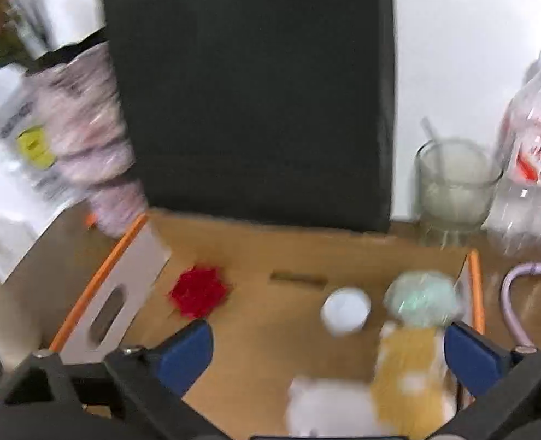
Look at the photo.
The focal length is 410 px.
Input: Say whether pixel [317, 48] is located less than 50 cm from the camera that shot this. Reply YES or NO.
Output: YES
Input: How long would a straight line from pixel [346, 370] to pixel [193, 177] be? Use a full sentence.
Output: The straight-line distance between pixel [346, 370] and pixel [193, 177] is 23.0 cm.
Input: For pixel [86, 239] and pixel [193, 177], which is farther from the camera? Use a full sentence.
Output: Of pixel [86, 239] and pixel [193, 177], the one with the larger depth is pixel [86, 239].
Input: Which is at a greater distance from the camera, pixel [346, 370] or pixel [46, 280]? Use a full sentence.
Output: Of the two, pixel [346, 370] and pixel [46, 280], the farther is pixel [46, 280].
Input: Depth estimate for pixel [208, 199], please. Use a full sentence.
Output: The photo places pixel [208, 199] at a depth of 40.2 cm.
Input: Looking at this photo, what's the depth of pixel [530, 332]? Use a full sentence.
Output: The camera is separated from pixel [530, 332] by 31.7 cm.
